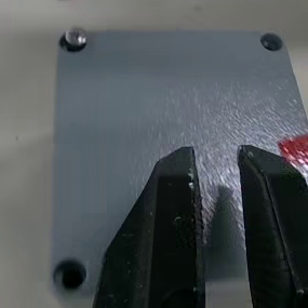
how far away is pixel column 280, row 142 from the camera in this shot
118 millimetres
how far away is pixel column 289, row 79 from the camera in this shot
128 millimetres
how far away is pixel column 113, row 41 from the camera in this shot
127 millimetres
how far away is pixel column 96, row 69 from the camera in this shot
123 millimetres
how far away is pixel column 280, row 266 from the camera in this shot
64 millimetres
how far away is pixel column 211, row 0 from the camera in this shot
216 millimetres
